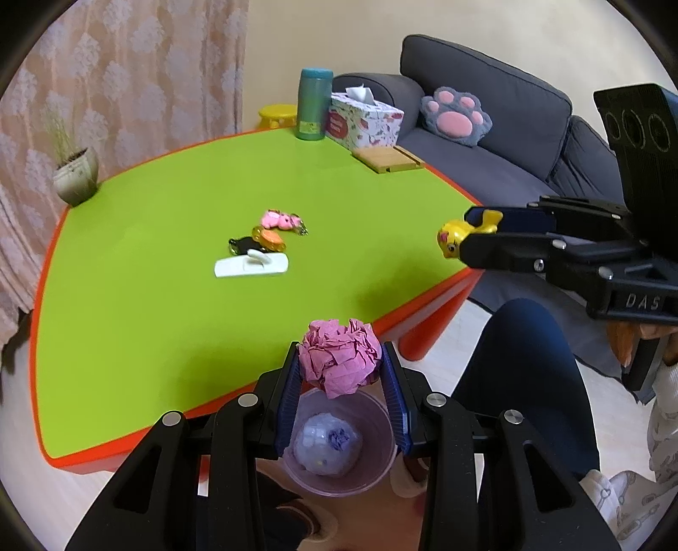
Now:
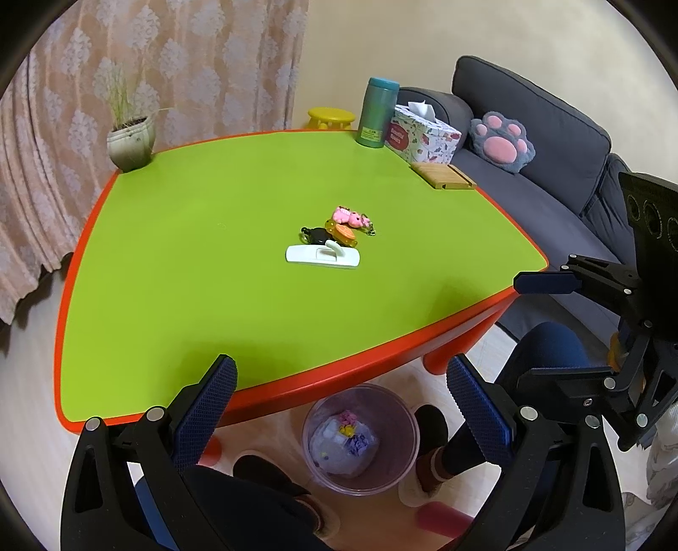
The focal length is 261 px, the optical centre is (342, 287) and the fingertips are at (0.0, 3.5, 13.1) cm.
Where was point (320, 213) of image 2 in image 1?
[251, 220]
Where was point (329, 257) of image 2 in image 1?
[256, 266]
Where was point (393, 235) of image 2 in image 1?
[327, 231]
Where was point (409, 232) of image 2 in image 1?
[346, 224]
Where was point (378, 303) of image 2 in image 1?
[308, 306]
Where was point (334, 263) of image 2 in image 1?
[261, 272]
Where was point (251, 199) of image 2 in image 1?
[185, 216]
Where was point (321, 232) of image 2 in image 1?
[248, 241]
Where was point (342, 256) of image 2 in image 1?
[269, 263]
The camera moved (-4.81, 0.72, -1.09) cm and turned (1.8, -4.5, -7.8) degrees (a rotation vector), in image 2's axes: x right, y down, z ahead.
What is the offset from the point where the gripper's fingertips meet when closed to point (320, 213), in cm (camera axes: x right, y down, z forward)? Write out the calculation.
Same point in image 1: (251, 220)
Lens distortion: too large to triangulate
Depth by eye ≈ 31.6 cm
Right of the camera ≈ -2.7 cm
Down from the camera ≈ -9.2 cm
Offset = (right, down, depth) − fingertips = (-2.7, -9.2, 31.6) − (0.0, 3.5, 13.1) = (-2.7, -12.7, 18.5) cm
If I closed now, would that point be between the fingertips? no
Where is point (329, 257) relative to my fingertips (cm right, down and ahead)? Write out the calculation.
Same point in image 1: (256, 266)
Lens distortion: too large to triangulate
Depth by eye ≈ 26.2 cm
Right of the camera = (x − centre x) × depth / focal length = (329 − 342) × 26.2 / 261 = -1.3 cm
Down from the camera = (y − centre y) × depth / focal length = (257 − 287) × 26.2 / 261 = -3.0 cm
Offset = (right, down, depth) − fingertips = (-1.3, -3.0, 26.2) − (0.0, 3.5, 13.1) = (-1.3, -6.5, 13.1) cm
If I closed now, would that point be between the fingertips? no
